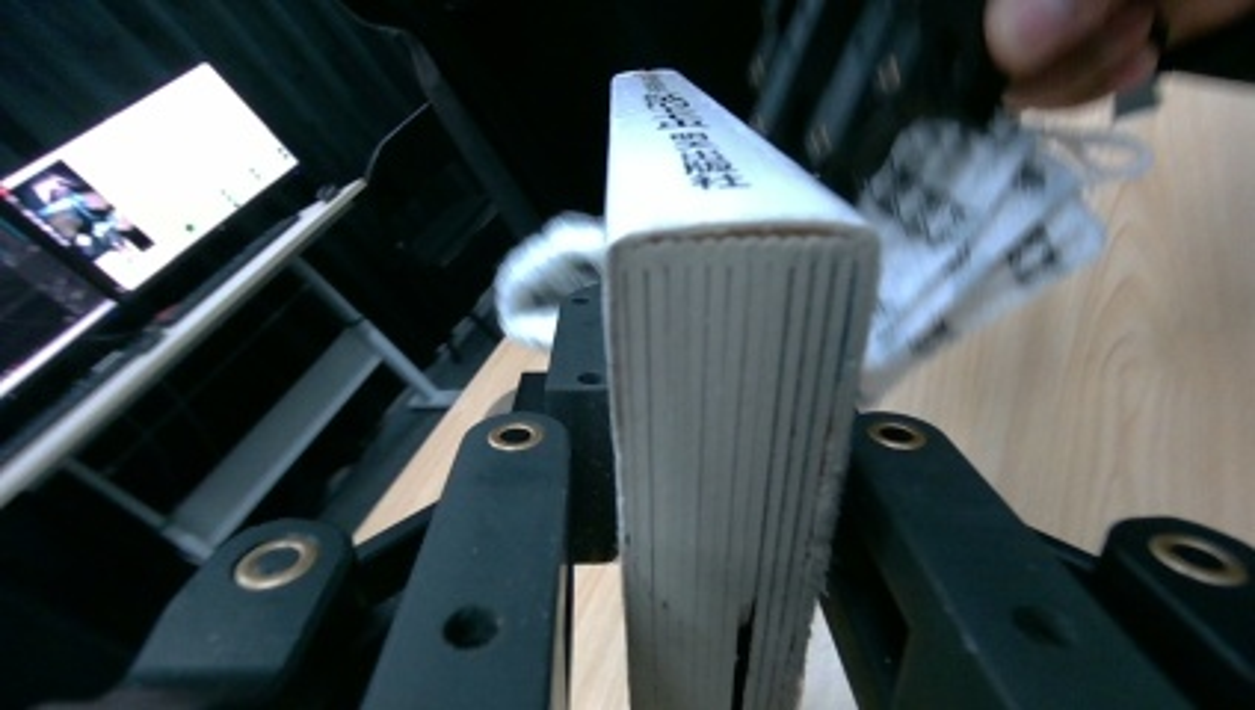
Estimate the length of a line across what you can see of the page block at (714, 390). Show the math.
Physical size ≈ 2.2 cm
Edge pixels: (611, 390), (856, 390)
Size in the image = 856 − 611 = 245 px
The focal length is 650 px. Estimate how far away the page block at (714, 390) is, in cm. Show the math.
Depth = focal length × physical size / size in the image = 650 × 2.2 / 245 = 5.8 cm
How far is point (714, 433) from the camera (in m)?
0.060
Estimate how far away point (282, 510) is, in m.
1.929
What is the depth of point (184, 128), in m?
1.732
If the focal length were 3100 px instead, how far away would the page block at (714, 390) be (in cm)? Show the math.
Depth = focal length × physical size / size in the image = 3100 × 2.2 / 245 = 27.8 cm
